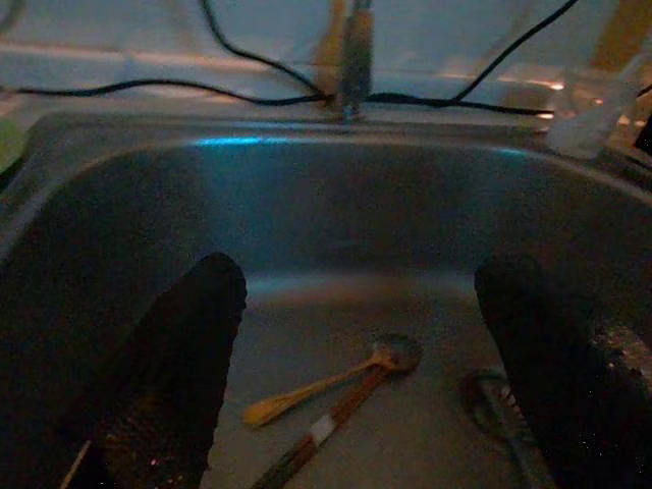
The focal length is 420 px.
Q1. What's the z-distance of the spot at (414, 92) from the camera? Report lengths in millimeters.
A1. The spot at (414, 92) sits about 470 millimeters away.

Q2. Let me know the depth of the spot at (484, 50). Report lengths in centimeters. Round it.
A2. It's roughly 47 centimeters from the lens.

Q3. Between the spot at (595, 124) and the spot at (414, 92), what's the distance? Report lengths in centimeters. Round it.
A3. Around 19 centimeters.

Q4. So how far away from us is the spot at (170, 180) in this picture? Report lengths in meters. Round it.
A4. I'd say 0.34 meters.

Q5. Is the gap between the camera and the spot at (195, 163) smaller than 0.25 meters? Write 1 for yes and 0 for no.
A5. 0

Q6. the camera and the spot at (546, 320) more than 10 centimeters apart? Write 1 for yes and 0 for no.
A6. 0

